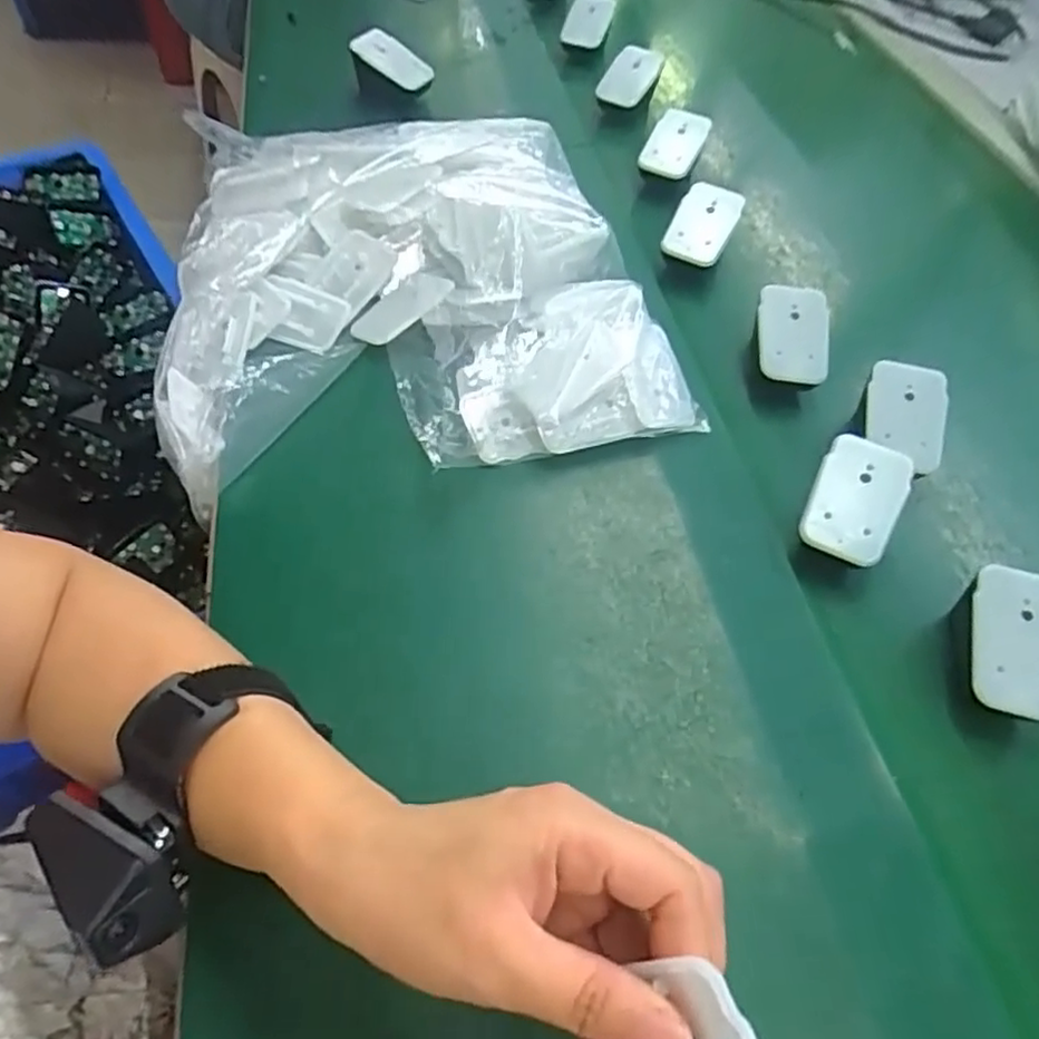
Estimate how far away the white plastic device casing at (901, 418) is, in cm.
42.6
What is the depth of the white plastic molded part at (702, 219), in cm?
52.7
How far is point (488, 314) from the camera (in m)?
0.442
